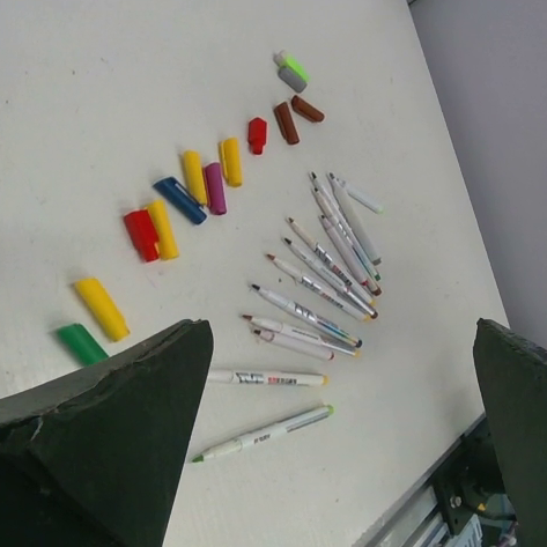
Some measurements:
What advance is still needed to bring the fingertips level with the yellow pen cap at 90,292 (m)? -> Around 0.076 metres to go.
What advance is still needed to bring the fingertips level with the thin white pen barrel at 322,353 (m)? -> Around 0.120 metres to go.
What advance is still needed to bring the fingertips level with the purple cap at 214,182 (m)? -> Around 0.198 metres to go.
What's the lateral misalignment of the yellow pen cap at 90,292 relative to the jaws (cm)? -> Looks like 14.6 centimetres to the left.
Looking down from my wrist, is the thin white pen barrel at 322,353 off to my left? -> Yes.
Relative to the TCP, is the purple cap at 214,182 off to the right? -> No.
